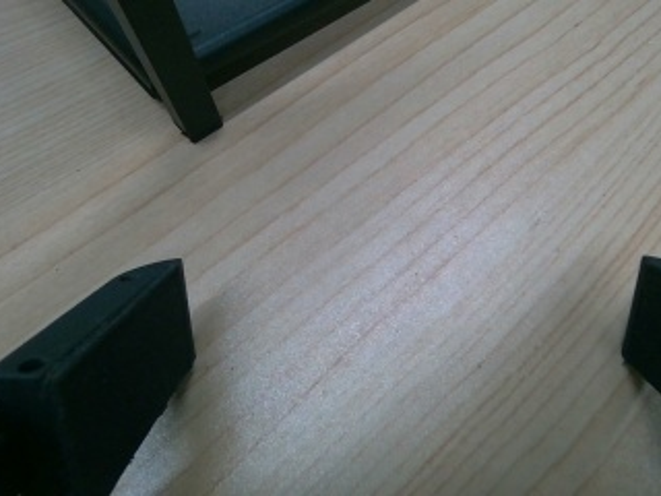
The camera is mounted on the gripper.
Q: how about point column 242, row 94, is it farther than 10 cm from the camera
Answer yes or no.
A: no
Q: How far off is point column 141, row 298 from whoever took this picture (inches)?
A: about 1.4 in
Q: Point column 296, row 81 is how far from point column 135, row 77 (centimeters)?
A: about 2.2 cm
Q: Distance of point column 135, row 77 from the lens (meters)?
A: about 0.064 m
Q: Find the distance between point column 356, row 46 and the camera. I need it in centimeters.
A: about 6.6 cm
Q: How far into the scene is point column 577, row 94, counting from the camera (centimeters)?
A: about 6.0 cm
